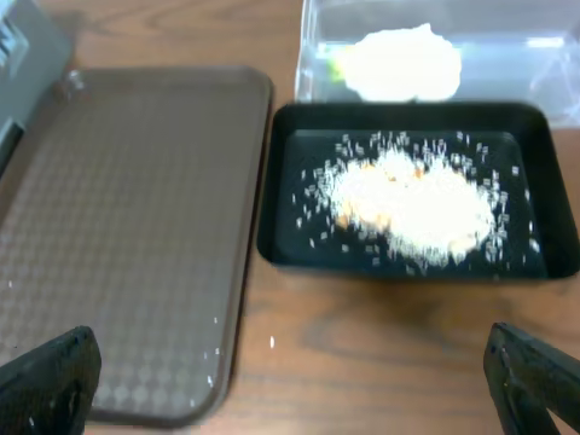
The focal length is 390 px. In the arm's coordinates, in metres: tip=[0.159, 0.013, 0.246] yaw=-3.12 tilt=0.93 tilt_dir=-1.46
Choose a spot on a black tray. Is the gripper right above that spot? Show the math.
Black tray: at (541, 253)
Going straight down, the gripper lands at: (322, 408)
Error right in the image ≈ 0.206 m
Error up in the image ≈ 0.128 m
Image right, in the arm's axes = (cos(yaw), sin(yaw)) = (cos(-3.12), sin(-3.12)) = (-1.000, -0.022)
Image up, in the arm's axes = (-sin(yaw), cos(yaw)) = (0.022, -1.000)
Move = error right * image right + error up * image up = 0.206 * (-1.000, -0.022) + 0.128 * (0.022, -1.000) = (-0.203, -0.133) m
New position = tip + move = (0.159, 0.013) + (-0.203, -0.133) = (-0.044, -0.120) m
Distance to move = sqrt((-0.203)^2 + (-0.133)^2) = 0.243 m
Lined up (within 0.02 m)? 0.243 >= 0.02, so no
